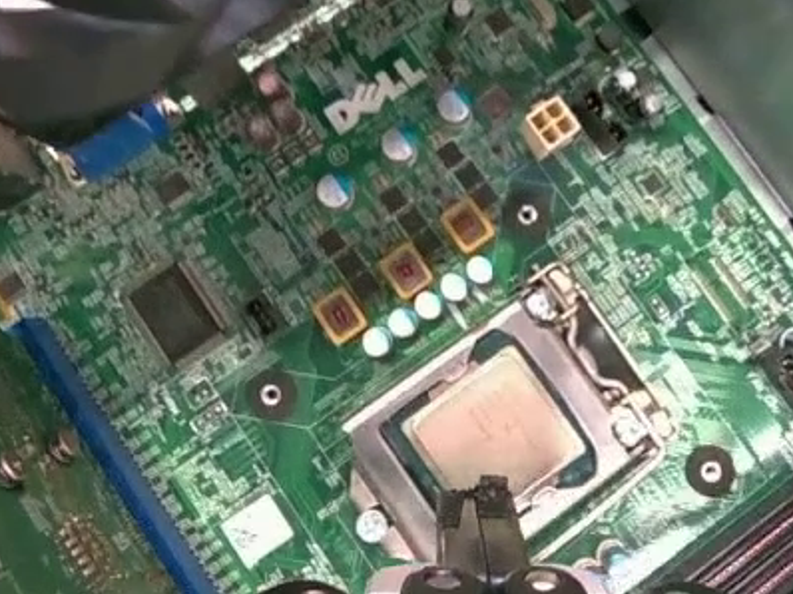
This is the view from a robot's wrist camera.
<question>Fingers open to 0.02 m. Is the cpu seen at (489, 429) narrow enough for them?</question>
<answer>No</answer>
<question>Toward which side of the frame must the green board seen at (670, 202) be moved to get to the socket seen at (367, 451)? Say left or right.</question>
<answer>Left</answer>
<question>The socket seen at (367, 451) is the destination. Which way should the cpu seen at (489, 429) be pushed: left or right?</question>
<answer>Left</answer>
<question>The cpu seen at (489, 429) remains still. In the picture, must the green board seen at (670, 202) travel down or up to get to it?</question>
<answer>Down</answer>
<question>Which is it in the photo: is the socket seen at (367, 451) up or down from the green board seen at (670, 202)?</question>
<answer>Down</answer>
